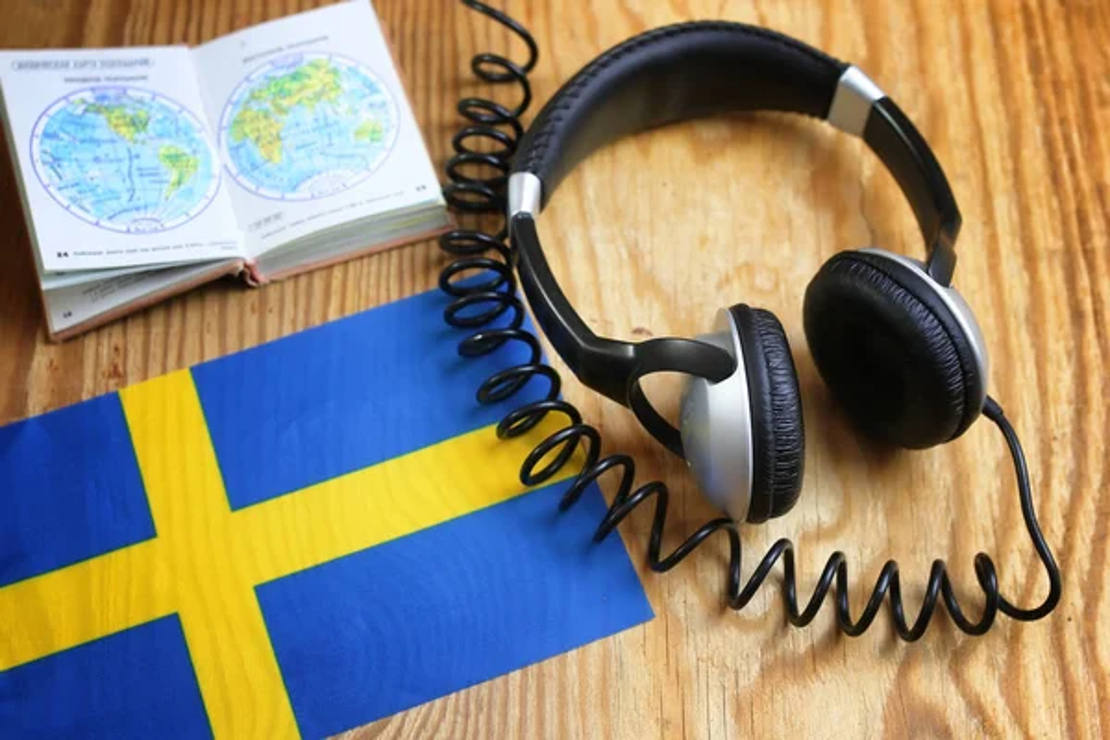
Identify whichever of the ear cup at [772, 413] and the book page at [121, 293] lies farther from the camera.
The book page
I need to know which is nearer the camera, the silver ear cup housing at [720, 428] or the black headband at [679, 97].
The silver ear cup housing
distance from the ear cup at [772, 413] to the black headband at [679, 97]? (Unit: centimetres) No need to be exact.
17 cm
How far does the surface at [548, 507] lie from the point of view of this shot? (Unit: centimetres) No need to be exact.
66 cm
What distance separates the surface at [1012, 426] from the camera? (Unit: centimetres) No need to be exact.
67 cm
